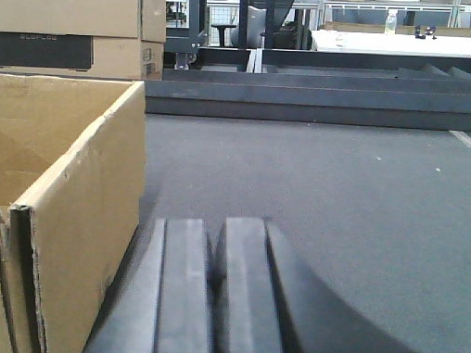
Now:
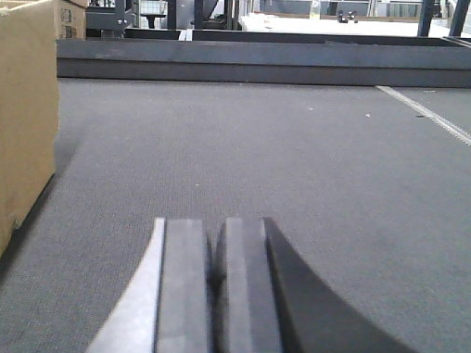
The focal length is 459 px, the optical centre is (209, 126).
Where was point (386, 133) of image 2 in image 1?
[455, 194]
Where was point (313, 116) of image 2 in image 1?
[381, 168]
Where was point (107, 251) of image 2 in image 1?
hidden
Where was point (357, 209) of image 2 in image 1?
[418, 287]
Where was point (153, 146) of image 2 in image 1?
[224, 199]
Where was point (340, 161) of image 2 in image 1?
[405, 226]
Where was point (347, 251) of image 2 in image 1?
[405, 335]
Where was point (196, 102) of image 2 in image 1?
[264, 146]
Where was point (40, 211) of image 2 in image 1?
[127, 267]
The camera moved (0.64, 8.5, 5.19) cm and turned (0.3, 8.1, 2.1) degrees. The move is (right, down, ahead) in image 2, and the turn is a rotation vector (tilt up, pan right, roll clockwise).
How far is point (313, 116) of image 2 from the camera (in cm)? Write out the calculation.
In image 1: (381, 168)
Lens distortion: small
Corrected for the turn = (381, 168) rotated by (-0.3, -8.1, -2.1) degrees = (312, 164)
Disparity in y = 164 − 116 = 48 px
Pixels from centre = 164 − 126 = 38 px
Depth = (focal length × move down − pixels from centre × move ahead) / disparity = (459 × 8.5 − 38 × 5.19) / 48 = (3901.5 − 197.22) / 48 = 3704.28 / 48 = 77.2 cm
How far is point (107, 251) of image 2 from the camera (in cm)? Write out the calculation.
In image 1: hidden, so can't triangulate
Estimated depth ≈ 40.2 cm
